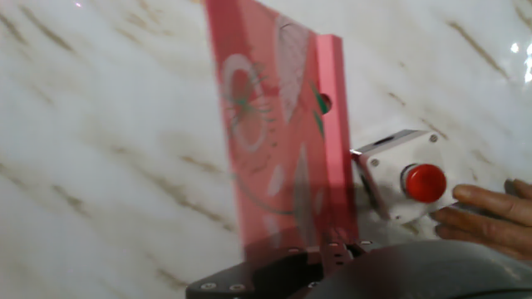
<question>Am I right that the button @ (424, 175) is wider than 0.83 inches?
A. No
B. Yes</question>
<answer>B</answer>
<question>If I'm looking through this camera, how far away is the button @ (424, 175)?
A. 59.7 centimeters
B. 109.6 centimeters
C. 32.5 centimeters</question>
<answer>C</answer>
